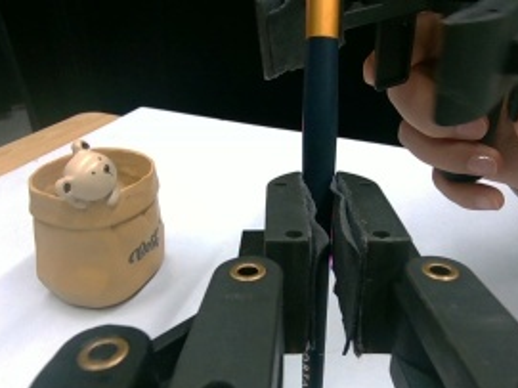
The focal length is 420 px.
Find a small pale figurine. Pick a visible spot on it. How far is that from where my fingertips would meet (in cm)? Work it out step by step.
Where the fingertips would meet: pixel (327, 236), depth ≈ 11.2 cm
Small pale figurine: pixel (86, 186), depth ≈ 21.4 cm
Forward = object depth − fingertip depth = 21.4 − 11.2 = 10.2 cm
Right of the fingertips ≈ -11.5 cm
Down from the fingertips ≈ -2.4 cm
Distance = √(forward² + right² + down²) = √(10.2² + (-11.5)² + (-2.4)²) = 15.6 cm
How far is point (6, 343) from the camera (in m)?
0.24
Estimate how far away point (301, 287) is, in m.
0.08
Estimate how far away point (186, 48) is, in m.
0.97
